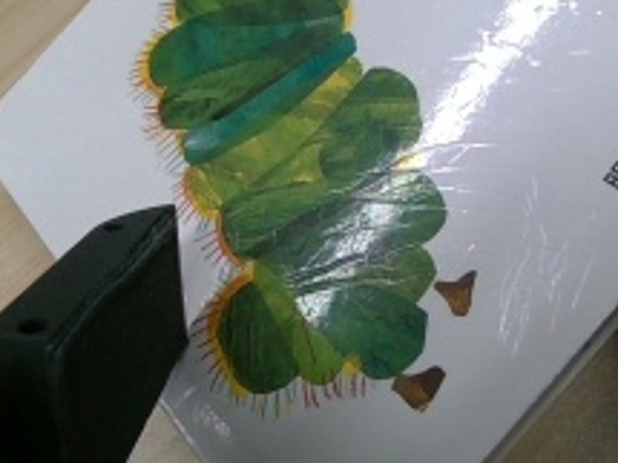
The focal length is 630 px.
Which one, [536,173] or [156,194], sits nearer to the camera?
[536,173]

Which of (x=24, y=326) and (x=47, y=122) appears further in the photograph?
(x=47, y=122)

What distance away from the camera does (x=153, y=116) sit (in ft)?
0.38

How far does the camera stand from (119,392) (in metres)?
0.08

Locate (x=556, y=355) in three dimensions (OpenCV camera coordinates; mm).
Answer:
(32, 16, 78)

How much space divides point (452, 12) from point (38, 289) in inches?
2.75

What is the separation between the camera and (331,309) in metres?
0.09

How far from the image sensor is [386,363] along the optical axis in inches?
3.34

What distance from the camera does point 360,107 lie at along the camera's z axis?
3.81 inches

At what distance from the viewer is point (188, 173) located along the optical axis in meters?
0.11

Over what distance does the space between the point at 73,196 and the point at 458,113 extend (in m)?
0.07

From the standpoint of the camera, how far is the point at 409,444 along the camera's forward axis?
8.1cm

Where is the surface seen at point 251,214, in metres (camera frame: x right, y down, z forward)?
(-0.009, -0.003, 0.098)

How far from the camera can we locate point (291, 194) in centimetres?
9.7

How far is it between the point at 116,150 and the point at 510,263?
0.07 metres

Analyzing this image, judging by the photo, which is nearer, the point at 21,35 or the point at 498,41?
the point at 498,41

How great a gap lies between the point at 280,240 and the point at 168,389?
0.03 meters

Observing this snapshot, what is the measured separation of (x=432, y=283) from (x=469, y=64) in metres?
0.03

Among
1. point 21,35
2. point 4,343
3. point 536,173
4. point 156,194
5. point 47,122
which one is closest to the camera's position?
point 4,343

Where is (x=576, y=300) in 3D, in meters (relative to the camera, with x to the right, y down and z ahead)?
(0.035, 0.009, 0.078)

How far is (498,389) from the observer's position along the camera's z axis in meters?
0.08

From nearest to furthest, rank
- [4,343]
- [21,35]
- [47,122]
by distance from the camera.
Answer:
[4,343], [47,122], [21,35]

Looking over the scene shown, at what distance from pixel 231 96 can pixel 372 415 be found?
5.8 cm
